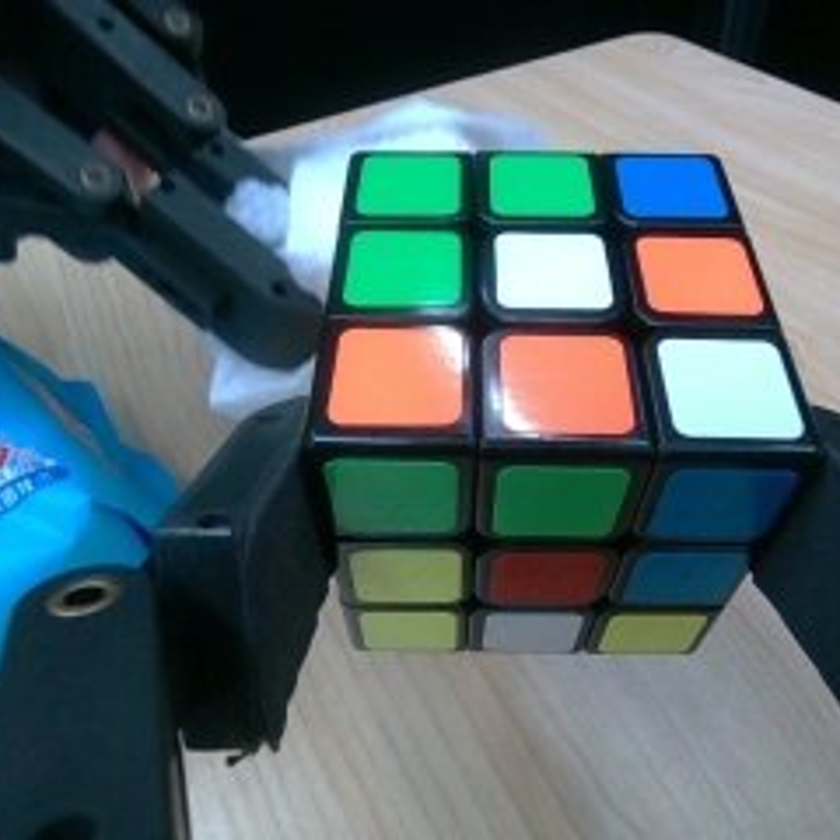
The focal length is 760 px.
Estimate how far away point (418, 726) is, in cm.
19.1
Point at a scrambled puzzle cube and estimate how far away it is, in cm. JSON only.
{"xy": [565, 446], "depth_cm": 7.3}
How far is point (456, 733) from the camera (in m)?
0.190
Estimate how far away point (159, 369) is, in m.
0.300
